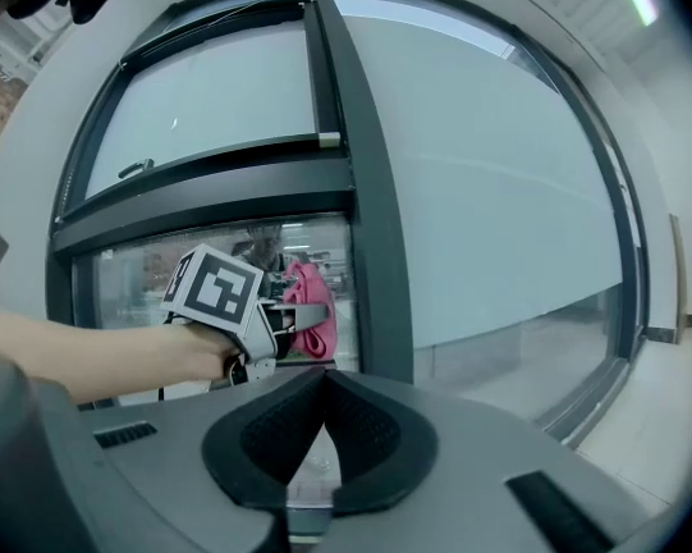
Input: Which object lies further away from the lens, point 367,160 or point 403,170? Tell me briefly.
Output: Looks like point 403,170.
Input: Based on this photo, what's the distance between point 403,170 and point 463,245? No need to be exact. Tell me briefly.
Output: I'd say 0.17 m.
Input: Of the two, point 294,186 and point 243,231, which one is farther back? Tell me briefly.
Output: It's point 243,231.
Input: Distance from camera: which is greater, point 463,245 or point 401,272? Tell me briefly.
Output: Point 463,245 is further.
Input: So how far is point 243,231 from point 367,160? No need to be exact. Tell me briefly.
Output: That's roughly 0.27 m.
